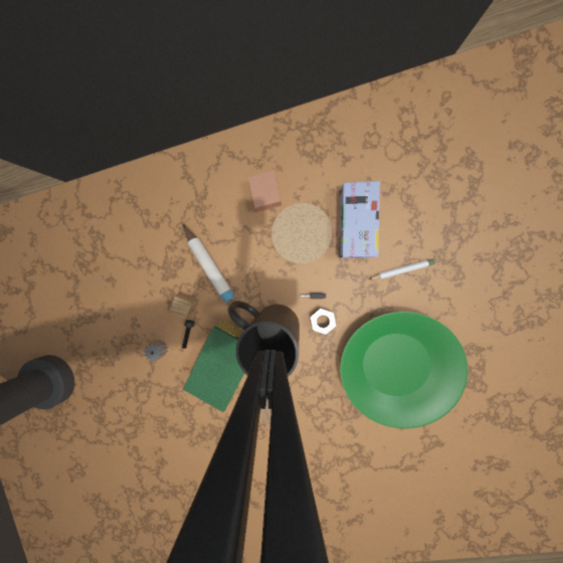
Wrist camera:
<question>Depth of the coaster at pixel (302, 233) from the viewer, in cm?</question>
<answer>Its depth is about 30 centimeters.</answer>
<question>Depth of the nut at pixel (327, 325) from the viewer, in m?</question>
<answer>That's 0.30 meters.</answer>
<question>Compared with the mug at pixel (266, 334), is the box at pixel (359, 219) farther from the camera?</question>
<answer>no</answer>
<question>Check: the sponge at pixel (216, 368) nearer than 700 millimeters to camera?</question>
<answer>yes</answer>
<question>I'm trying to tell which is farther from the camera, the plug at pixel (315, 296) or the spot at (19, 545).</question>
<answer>The spot at (19, 545) is more distant.</answer>
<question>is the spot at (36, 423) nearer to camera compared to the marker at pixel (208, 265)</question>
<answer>no</answer>
